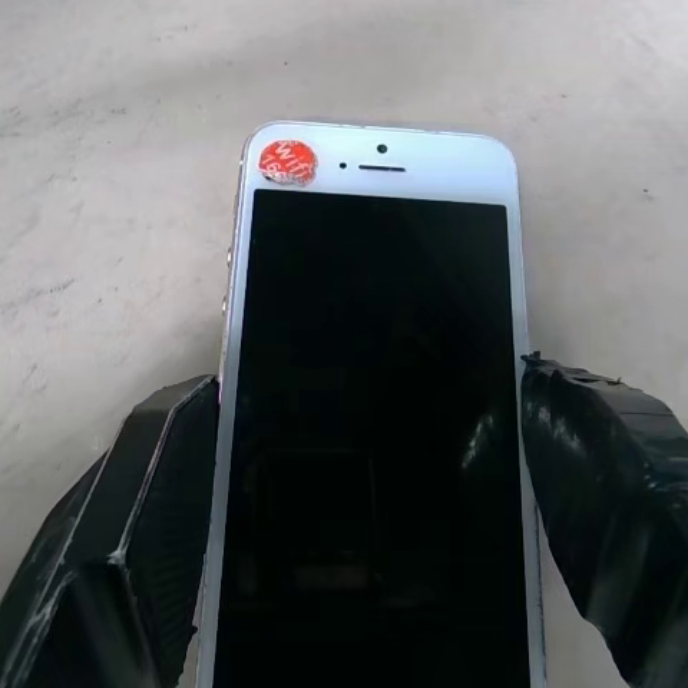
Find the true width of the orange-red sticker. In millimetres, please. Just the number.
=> 11
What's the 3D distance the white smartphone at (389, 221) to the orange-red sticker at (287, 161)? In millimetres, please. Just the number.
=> 23
